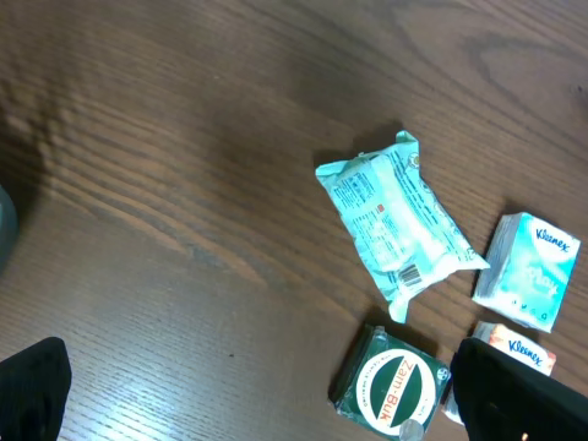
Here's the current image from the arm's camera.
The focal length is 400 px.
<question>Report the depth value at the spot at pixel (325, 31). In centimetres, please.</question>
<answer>Approx. 33.2 centimetres.</answer>
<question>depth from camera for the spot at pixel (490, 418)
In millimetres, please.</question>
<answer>Approx. 81 millimetres.</answer>
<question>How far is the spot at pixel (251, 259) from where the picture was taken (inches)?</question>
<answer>Approx. 11.6 inches.</answer>
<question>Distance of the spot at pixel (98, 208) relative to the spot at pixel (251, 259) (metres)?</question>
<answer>Approx. 0.118 metres.</answer>
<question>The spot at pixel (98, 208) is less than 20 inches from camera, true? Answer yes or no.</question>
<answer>Yes.</answer>
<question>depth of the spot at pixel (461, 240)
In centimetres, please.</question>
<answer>Approx. 27.6 centimetres.</answer>
